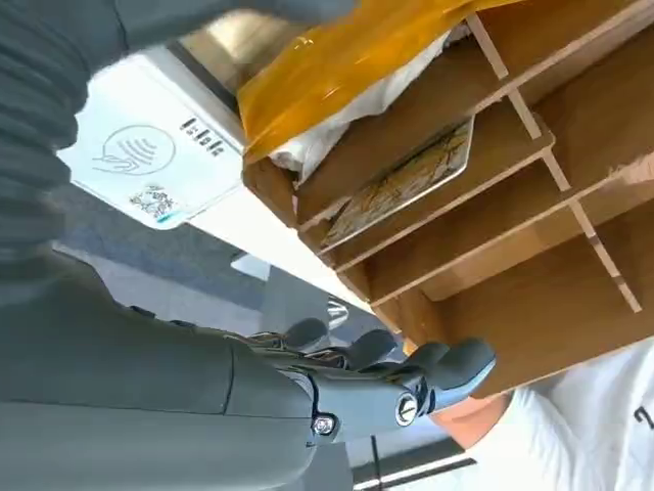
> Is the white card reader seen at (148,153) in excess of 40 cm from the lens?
no
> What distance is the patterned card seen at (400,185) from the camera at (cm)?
15.8
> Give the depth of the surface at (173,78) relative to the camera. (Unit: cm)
19.5
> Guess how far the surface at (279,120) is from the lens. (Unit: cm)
17.8
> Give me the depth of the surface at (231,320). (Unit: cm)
202.2
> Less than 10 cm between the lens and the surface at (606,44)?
no
